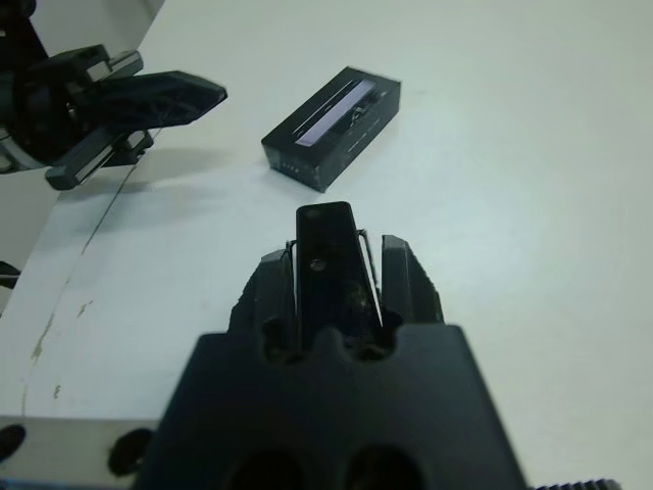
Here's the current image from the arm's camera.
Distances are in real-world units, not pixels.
**How far apart, point to point, are point (160, 163) and point (286, 210)?**
5.1 inches

**How far is point (531, 202) located from point (605, 257)?**
2.1 inches

**Compute the depth of point (231, 212) in camera coordinates.**
8.8 inches

